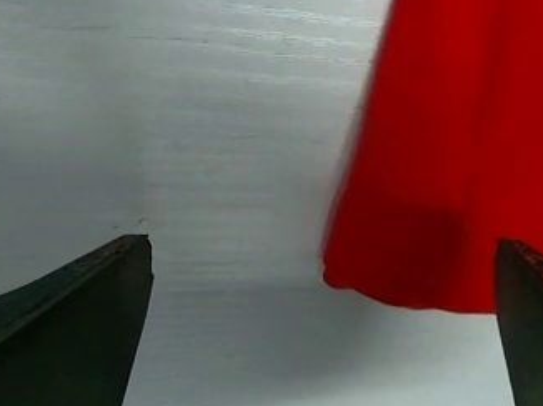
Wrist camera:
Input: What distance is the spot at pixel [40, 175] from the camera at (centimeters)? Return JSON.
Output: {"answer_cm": 14.7}
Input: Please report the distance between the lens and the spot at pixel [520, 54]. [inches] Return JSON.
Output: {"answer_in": 5.9}
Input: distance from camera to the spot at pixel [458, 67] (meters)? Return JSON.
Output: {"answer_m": 0.149}
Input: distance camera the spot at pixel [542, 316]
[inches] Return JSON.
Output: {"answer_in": 4.3}
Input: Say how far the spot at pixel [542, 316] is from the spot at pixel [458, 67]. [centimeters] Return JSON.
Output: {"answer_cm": 6.5}
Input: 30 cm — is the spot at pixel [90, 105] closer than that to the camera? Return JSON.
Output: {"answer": true}
